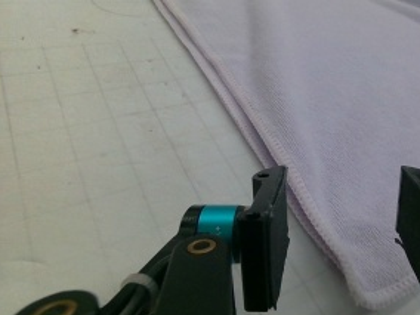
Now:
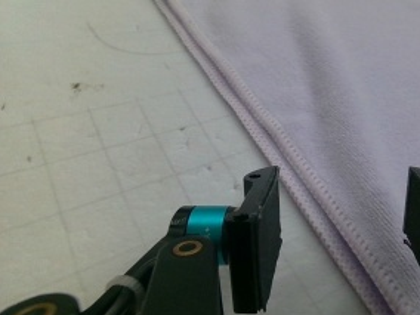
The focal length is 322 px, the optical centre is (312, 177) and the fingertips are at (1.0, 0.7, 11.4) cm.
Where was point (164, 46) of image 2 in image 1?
[144, 11]
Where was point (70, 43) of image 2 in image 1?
[72, 5]
